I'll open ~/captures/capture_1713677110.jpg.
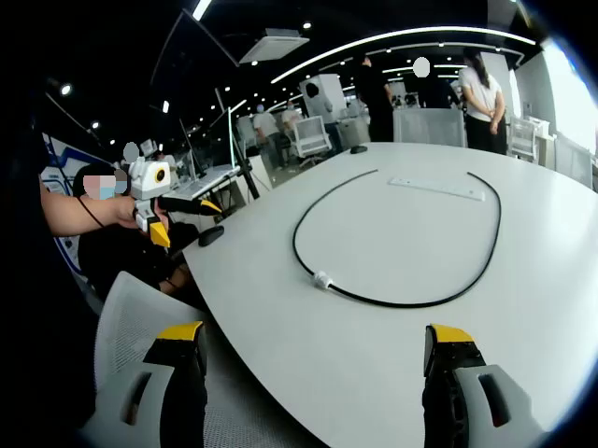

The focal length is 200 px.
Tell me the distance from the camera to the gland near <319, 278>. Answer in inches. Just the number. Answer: 12.2
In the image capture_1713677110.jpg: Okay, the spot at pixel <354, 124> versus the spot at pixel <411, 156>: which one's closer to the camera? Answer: spot at pixel <411, 156>
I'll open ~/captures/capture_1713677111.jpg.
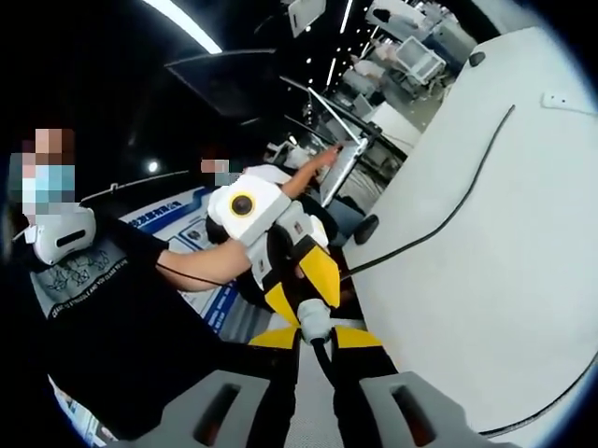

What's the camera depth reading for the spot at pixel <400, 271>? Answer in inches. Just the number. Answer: 13.7
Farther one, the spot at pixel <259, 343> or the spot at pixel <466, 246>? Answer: spot at pixel <466, 246>
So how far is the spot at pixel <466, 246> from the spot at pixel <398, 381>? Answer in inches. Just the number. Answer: 10.8
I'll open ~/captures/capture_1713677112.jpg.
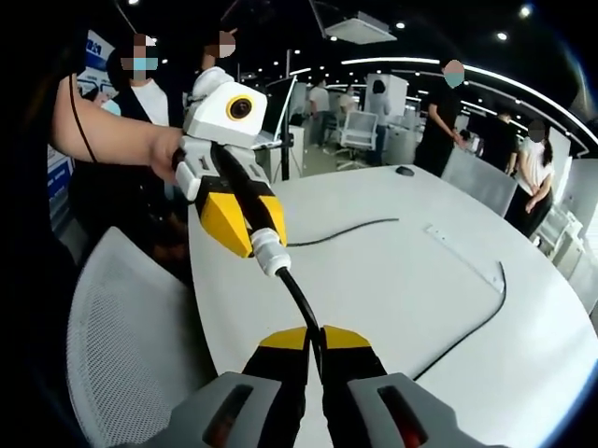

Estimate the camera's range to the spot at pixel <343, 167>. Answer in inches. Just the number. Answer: 118.9
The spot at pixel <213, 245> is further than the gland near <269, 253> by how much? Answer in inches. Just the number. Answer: 11.3
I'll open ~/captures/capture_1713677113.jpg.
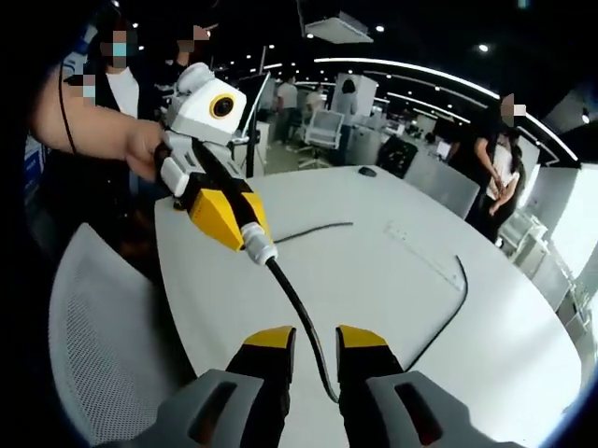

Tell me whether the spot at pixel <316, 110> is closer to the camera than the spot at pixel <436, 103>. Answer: yes
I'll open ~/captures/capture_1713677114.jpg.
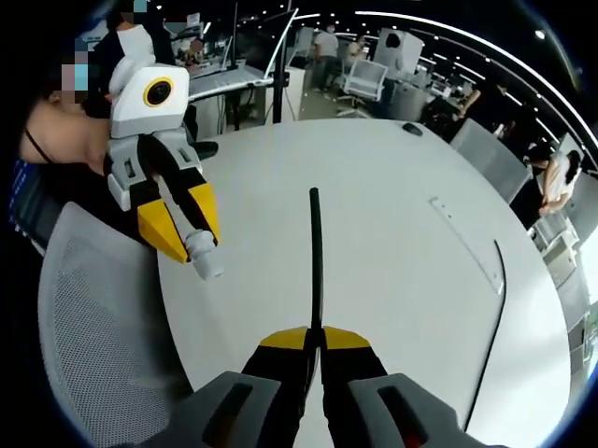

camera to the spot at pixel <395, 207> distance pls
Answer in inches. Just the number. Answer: 15.1
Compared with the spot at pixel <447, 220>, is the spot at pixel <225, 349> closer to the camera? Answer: yes
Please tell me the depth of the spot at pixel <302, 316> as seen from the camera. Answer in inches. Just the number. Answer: 9.4
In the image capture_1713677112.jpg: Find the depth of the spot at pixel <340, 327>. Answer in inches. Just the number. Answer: 10.9
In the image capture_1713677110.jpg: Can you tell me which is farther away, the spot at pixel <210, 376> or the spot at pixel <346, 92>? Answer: spot at pixel <346, 92>
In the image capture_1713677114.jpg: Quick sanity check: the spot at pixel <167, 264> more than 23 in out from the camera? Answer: no
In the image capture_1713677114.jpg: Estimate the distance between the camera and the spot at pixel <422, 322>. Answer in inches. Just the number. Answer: 9.6
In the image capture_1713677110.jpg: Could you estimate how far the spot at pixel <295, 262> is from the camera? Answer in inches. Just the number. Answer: 15.1
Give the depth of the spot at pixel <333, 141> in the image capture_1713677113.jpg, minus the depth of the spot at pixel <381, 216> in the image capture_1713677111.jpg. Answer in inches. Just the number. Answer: 82.6
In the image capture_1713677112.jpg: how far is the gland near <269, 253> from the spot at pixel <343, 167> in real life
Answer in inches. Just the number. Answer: 123.9
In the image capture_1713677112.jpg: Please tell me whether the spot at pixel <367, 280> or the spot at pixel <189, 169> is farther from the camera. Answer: spot at pixel <367, 280>
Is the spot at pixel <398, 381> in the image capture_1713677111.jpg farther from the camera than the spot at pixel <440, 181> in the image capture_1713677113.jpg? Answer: no
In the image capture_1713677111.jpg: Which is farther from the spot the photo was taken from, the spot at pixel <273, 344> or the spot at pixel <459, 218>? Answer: spot at pixel <459, 218>
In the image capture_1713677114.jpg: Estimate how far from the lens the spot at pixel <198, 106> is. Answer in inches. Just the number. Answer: 46.4
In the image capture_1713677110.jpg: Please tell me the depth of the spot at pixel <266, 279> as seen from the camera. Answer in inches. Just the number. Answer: 14.3
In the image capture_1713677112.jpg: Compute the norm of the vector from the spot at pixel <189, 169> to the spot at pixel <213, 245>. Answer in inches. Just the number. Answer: 12.3
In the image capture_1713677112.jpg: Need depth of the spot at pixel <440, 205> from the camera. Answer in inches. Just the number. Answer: 24.9
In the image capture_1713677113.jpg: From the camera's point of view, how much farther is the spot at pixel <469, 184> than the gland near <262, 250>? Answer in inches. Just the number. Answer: 27.1
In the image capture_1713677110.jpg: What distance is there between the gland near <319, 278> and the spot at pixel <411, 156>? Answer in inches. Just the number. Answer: 29.2
